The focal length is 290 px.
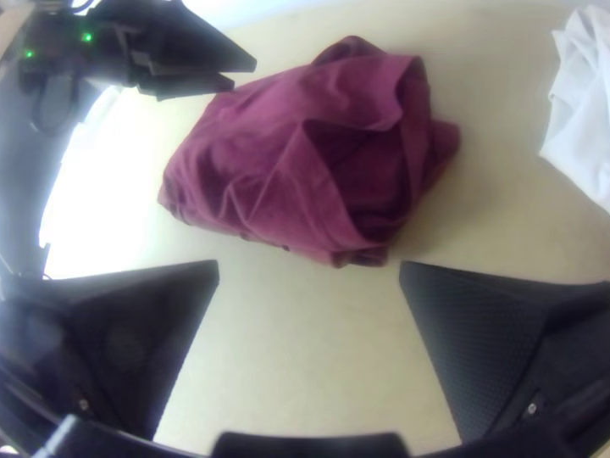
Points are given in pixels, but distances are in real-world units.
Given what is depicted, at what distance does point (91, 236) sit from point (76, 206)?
18.6cm

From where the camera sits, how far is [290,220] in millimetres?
187

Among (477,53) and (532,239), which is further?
(477,53)

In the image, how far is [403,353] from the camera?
188 mm

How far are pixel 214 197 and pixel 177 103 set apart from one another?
31.8cm

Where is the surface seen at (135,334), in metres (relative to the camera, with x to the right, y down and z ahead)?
(-0.042, 0.028, 0.061)

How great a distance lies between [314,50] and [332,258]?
0.931 ft

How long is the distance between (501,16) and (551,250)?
285 millimetres

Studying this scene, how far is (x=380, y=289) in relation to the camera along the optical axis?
21.0cm

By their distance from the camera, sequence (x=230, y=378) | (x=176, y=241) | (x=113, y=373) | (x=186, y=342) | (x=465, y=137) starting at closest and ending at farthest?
(x=113, y=373) → (x=186, y=342) → (x=465, y=137) → (x=230, y=378) → (x=176, y=241)

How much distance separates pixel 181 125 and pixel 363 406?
17.15 inches

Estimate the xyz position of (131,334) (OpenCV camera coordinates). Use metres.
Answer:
(-0.042, 0.027, 0.059)

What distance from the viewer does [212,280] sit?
0.346 ft

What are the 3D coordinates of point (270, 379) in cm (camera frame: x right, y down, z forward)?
(-2.9, 12.9, 22.4)

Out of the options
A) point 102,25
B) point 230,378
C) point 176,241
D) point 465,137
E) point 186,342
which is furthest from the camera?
point 176,241

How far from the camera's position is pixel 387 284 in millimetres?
209

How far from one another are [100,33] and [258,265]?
0.233 m

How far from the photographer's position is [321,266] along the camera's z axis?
23.7 cm

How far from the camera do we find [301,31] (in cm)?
36.0

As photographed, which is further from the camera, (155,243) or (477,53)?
(155,243)

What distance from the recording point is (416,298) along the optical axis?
9.7cm

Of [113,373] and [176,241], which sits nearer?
[113,373]

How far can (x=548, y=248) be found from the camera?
157 mm
